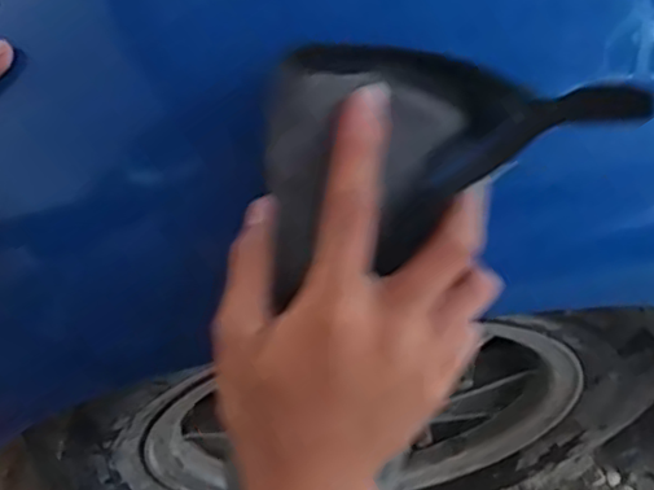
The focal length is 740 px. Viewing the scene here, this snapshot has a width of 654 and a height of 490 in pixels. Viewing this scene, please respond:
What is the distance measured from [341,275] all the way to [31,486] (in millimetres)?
800

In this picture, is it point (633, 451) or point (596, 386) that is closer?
point (596, 386)

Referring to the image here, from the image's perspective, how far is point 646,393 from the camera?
2.293 feet

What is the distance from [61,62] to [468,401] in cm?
50.1

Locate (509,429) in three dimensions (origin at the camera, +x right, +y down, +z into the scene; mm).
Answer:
(197, 200, 793)

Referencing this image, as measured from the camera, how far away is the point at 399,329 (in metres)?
0.303

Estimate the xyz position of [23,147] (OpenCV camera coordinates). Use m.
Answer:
(-0.185, -0.060, 0.448)

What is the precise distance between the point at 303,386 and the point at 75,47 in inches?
10.89

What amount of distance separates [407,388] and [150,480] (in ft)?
1.555

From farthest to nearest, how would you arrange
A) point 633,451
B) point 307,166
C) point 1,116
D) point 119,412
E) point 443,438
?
point 633,451 → point 443,438 → point 119,412 → point 1,116 → point 307,166

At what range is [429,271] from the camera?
0.986 feet

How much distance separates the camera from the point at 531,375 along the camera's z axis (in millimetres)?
730

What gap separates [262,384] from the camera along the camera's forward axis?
29.8 cm

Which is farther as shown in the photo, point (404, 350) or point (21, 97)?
point (21, 97)

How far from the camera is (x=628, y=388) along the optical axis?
689 mm

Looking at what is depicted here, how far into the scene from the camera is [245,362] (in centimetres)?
30.1

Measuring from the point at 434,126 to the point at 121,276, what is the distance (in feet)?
0.752

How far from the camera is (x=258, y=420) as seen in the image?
0.978ft

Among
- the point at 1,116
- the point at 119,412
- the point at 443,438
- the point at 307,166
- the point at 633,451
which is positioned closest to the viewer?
the point at 307,166

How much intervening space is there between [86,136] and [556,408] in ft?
1.737

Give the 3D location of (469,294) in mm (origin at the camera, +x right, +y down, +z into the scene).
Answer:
(61, 22, 318)

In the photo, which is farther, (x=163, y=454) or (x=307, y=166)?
(x=163, y=454)

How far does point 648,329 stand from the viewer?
57.9 cm
